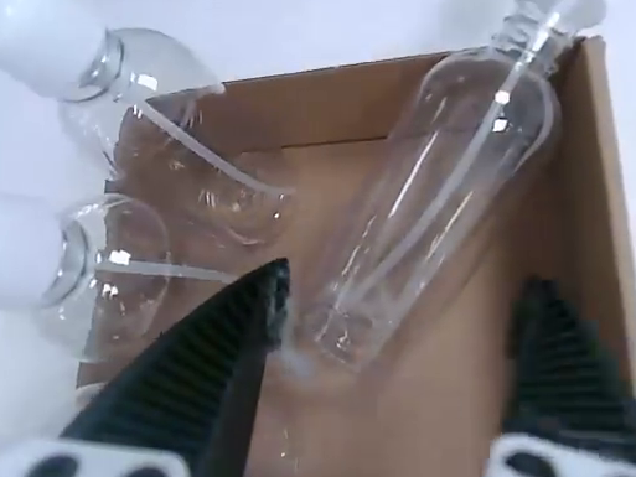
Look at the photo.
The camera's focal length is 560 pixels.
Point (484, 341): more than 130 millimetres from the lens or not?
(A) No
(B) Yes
B
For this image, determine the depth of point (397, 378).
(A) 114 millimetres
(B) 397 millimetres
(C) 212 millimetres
C
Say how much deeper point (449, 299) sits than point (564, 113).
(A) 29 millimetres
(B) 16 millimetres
A
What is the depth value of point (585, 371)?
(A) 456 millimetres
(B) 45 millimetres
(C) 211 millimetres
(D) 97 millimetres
D
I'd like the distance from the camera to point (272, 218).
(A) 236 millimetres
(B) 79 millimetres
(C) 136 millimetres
A
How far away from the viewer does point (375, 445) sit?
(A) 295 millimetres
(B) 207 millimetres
B
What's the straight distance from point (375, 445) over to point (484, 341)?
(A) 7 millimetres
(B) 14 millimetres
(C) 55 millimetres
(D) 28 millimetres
C
